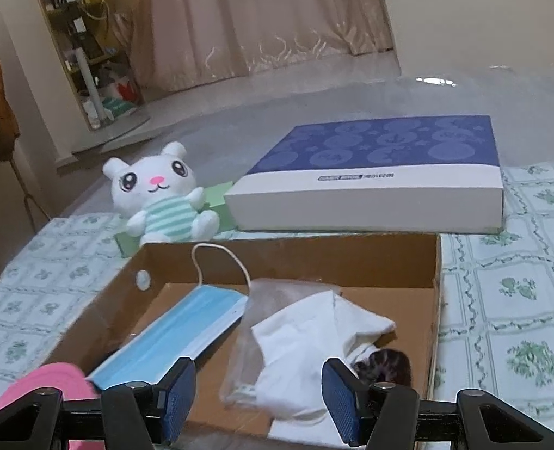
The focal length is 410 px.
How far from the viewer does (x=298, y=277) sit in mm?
420

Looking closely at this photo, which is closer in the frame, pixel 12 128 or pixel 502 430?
pixel 502 430

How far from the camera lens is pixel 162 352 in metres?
0.369

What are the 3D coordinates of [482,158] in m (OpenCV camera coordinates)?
(0.252, -0.087, 0.453)

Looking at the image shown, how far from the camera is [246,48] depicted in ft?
6.386

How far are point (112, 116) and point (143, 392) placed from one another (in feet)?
6.456

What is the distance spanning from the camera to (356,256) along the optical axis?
0.383 metres

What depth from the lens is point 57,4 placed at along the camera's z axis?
1.691m

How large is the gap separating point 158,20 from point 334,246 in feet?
6.717

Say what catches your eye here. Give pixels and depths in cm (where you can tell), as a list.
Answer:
- blue-and-white flat box [374,177]: 47.8 cm
- clear plastic bag [259,307]
- white plush bunny [159,196]: 52.9 cm
- white cloth [314,345]: 31.0 cm
- blue face mask [178,332]: 39.1 cm
- shallow cardboard box [432,269]

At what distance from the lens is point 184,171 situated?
0.561m

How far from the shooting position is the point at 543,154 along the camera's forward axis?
540 millimetres

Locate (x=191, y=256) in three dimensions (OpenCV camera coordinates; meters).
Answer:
(-0.098, 0.035, 0.459)

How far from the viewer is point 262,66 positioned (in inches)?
78.08

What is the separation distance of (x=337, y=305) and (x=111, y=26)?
219.9 centimetres

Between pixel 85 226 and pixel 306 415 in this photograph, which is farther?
pixel 85 226

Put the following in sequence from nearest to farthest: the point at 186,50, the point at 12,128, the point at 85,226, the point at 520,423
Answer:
the point at 520,423 < the point at 85,226 < the point at 12,128 < the point at 186,50

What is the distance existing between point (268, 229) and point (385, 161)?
0.180 m
